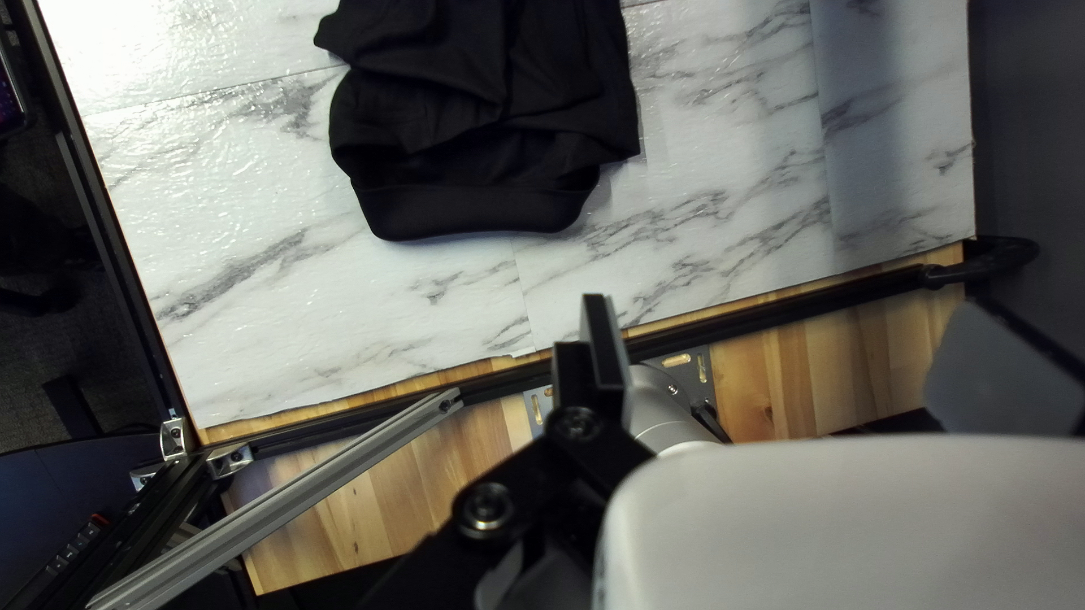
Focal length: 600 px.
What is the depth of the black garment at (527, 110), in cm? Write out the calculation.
Physical size ~ 25.1 cm
Endpoints: (330, 122), (635, 105)
Size in the image = sqrt((635 - 330)**2 + (122 - 105)**2) = 305 px
Depth = focal length * physical size / size in the image = 600 * 25.1 / 305 = 49.4 cm
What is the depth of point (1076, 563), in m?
0.062
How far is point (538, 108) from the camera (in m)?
0.481
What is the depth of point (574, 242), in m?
0.540
